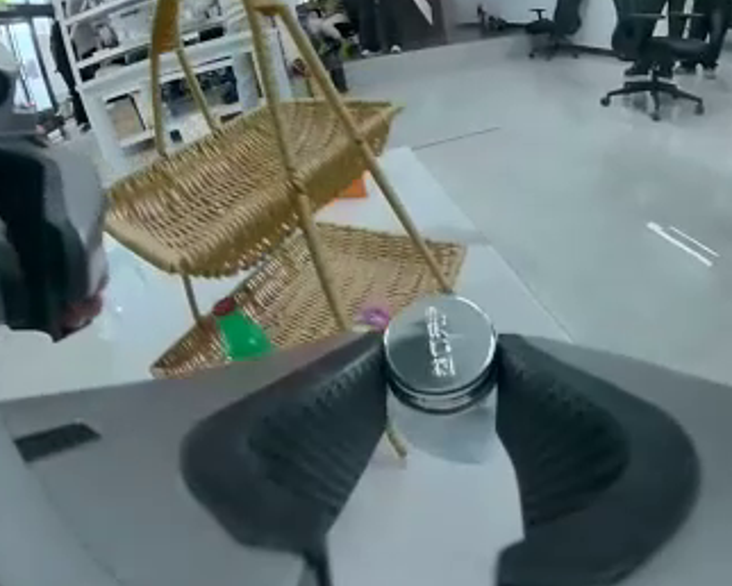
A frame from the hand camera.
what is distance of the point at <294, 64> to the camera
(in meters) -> 2.942 meters
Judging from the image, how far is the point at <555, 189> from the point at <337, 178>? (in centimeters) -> 129.4 centimeters
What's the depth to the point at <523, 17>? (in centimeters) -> 356.5 centimeters
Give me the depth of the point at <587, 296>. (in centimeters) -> 82.9 centimeters
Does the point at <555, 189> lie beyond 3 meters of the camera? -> no
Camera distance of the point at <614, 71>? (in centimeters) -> 222.2 centimeters
